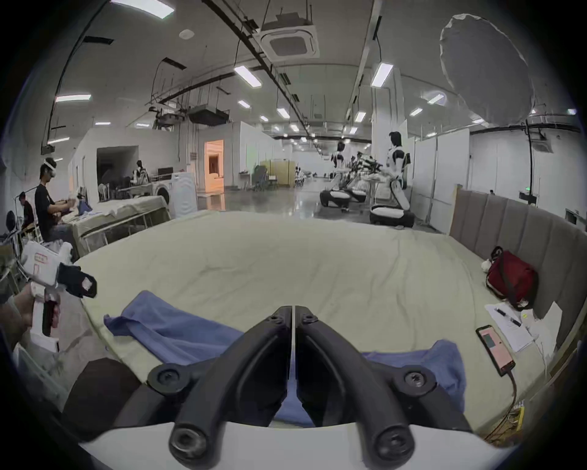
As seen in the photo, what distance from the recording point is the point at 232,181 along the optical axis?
6.960m

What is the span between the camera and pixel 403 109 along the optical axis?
13.413 feet

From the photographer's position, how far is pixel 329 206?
388.3 cm

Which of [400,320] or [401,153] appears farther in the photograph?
[401,153]

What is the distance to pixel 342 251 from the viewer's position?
0.674 meters

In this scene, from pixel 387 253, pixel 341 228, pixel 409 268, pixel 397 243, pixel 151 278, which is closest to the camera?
pixel 151 278

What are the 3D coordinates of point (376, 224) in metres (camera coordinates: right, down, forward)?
(1.241, -0.167, 2.419)

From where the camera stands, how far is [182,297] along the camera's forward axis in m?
0.366

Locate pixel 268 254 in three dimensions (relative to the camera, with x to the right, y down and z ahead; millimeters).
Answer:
(-92, 71, 629)

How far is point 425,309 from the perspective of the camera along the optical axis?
0.338 m

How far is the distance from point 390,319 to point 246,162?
25.482 feet

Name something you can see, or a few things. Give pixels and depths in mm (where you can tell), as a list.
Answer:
- red bag (510,279)
- shirt (178,331): 259 mm
- padded headboard (508,215)
- person (45,196)
- phone (495,347)

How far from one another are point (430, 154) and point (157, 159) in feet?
29.210

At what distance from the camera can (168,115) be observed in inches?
185.49

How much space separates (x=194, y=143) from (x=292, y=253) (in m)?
8.544

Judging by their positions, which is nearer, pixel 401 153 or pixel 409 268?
pixel 409 268

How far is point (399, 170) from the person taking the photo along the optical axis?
2037 mm

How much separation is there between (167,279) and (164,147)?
819.1cm
